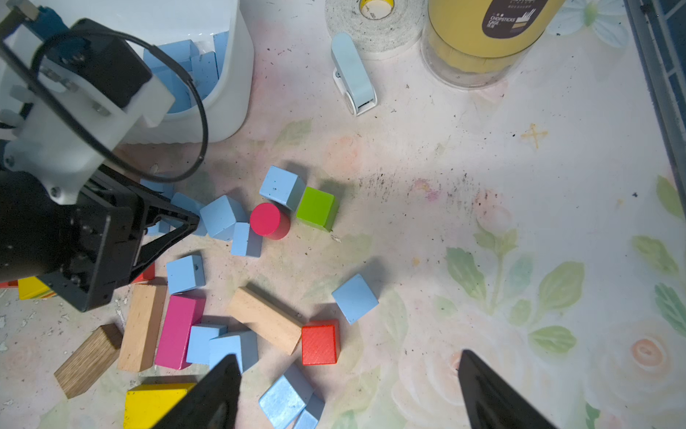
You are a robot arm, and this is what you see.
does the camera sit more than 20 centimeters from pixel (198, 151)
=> Yep
